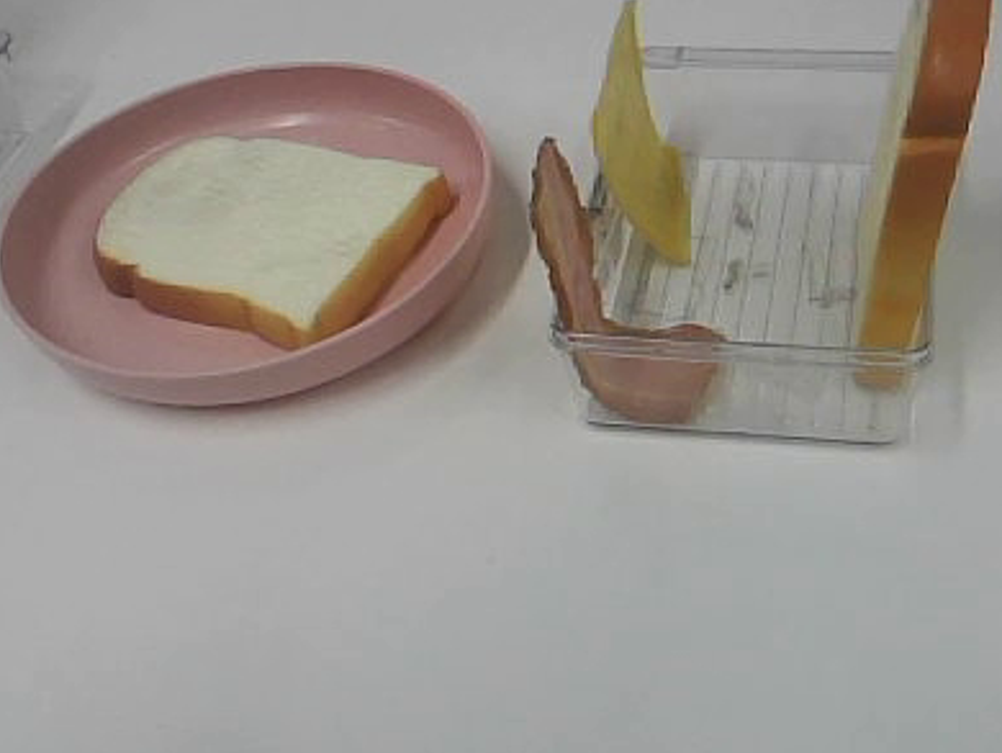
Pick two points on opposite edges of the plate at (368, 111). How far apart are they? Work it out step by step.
True size ≈ 20.0 cm
Edges: (1, 297), (490, 175)
Size in pixels = sqrt((490 - 1)^2 + (297 - 175)^2) = 504 px
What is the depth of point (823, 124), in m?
0.572
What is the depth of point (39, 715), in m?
0.420
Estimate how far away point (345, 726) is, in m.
0.410
